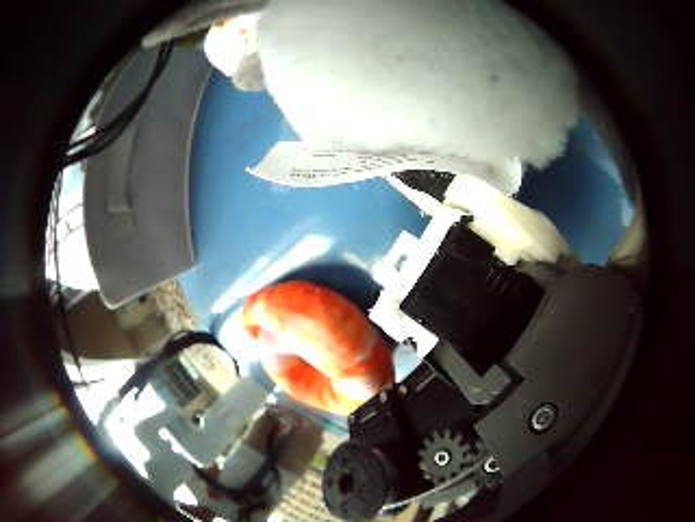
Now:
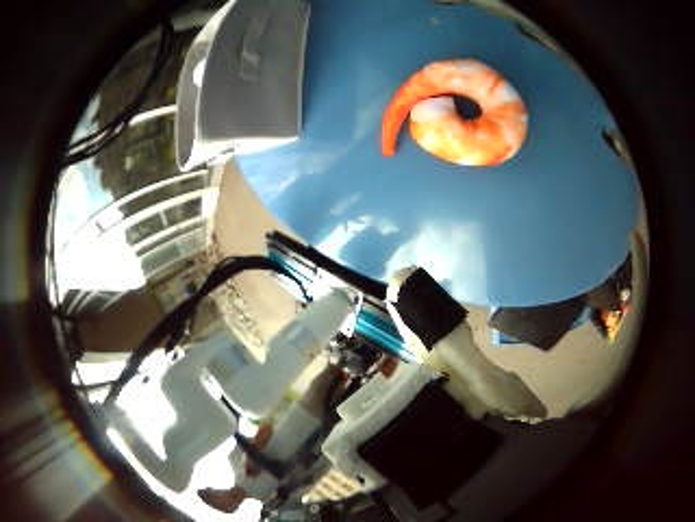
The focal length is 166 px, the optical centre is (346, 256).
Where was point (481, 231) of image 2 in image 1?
hidden
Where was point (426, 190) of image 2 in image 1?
hidden
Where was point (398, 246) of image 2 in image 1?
hidden
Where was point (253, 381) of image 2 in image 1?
[198, 440]
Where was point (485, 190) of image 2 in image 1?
hidden
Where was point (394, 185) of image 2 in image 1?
hidden
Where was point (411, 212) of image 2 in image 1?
hidden
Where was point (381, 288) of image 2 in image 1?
hidden
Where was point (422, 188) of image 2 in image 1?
hidden
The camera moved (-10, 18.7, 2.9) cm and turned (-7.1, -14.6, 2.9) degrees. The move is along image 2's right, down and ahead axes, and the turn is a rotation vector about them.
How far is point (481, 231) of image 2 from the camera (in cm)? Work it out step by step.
Same point in image 1: hidden, so can't triangulate
Estimated depth ≈ 15.2 cm
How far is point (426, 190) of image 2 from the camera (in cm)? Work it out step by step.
Same point in image 1: hidden, so can't triangulate
Estimated depth ≈ 16.9 cm
